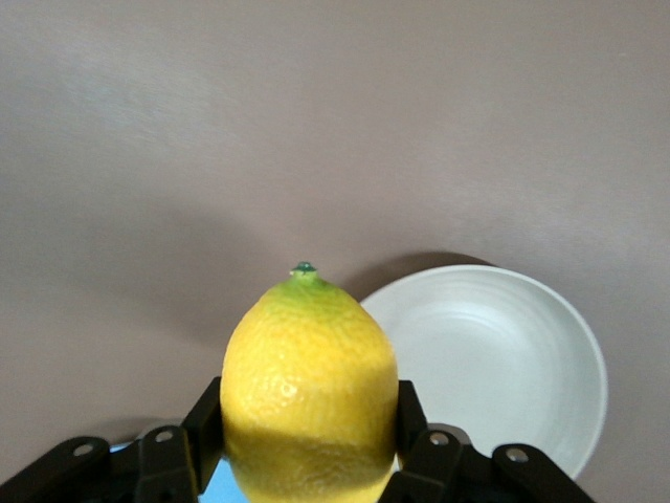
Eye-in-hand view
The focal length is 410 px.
What's the distance from my viewpoint to the lemon @ [310, 388]? No need to be exact.

Roughly 12cm.

What's the distance from my viewpoint to the point at [518, 24]? No need to be exact.

Roughly 24cm.

What's the distance from my viewpoint to the point at [41, 391]? No need to be exact.

Roughly 27cm.

What's the distance from my viewpoint to the point at [21, 299]? No need to be exact.

Roughly 26cm.

What's the distance from my viewpoint to the point at [184, 408]? No need to be exact.

Roughly 28cm.

What's the distance from my viewpoint to the point at [220, 116]? No need to be exact.

Roughly 24cm.

Less than 7cm between the lens and the point at [304, 436]? Yes or no?

no

